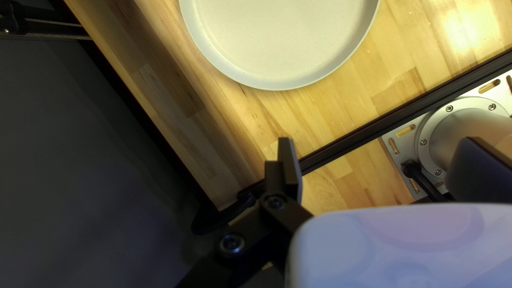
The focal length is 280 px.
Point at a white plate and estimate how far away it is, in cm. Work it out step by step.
Location: (276, 43)
Endpoints: (196, 45), (359, 45)
Span in the image = 359 − 196 = 163 px
True span ≈ 21.3 cm
Depth = focal length × true span ÷ span in the image = 280 × 21.3 ÷ 163 = 36.6 cm
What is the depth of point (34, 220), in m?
0.315
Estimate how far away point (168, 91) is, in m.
0.418
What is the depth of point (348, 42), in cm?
37.3
